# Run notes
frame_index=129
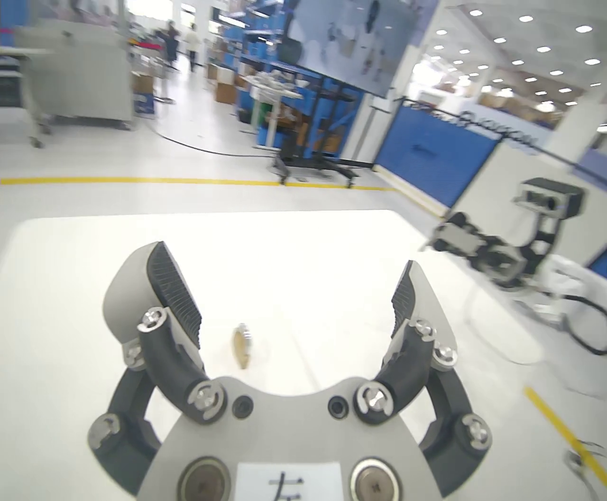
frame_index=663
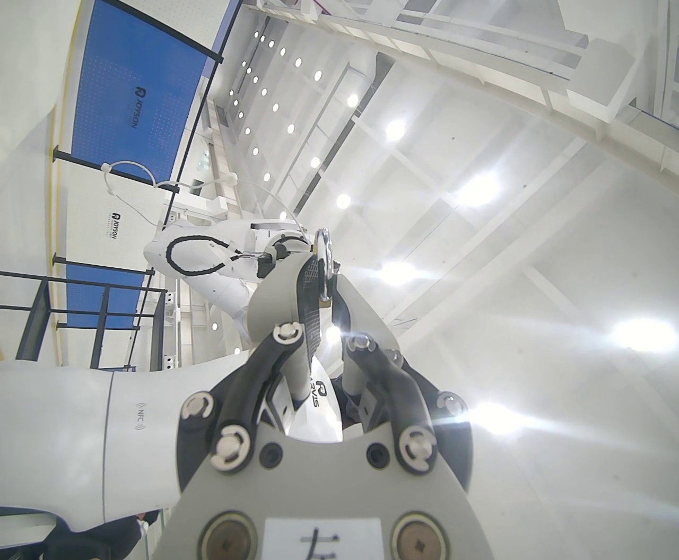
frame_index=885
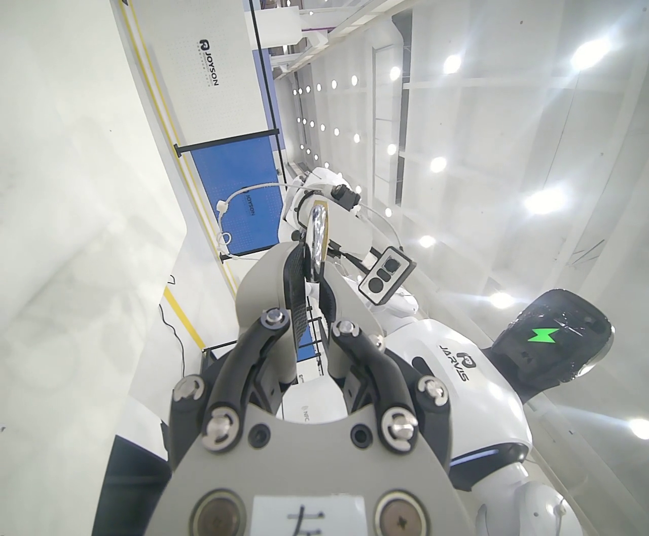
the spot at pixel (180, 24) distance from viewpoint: 2.08 meters.
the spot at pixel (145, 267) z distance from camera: 0.40 meters.
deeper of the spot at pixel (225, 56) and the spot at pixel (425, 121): The spot at pixel (425, 121).
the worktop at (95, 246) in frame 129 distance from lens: 0.36 meters.
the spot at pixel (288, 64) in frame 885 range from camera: 11.14 meters.
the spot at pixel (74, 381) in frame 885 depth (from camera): 0.21 meters.
